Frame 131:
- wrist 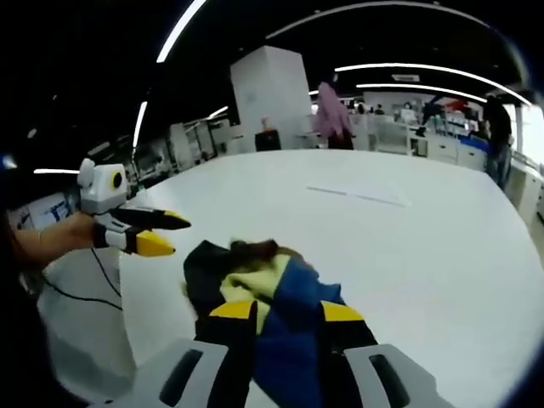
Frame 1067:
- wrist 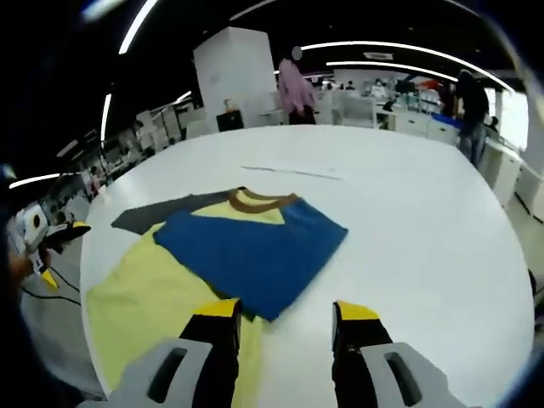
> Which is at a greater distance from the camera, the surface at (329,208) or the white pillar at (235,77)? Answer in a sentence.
The white pillar at (235,77) is farther.
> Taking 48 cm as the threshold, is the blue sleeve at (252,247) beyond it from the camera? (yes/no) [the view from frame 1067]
No.
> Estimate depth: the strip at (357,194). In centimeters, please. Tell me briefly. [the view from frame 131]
Close to 43.6 cm.
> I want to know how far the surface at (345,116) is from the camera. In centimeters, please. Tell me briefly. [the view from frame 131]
Depth: 155.7 cm.
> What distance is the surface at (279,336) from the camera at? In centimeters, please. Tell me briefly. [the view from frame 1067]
Close to 13.8 cm.
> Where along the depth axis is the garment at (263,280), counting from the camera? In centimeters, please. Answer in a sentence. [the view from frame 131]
It's about 17.9 cm away.
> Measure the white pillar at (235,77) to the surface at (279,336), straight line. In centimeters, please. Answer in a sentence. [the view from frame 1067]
It's about 308.4 cm.
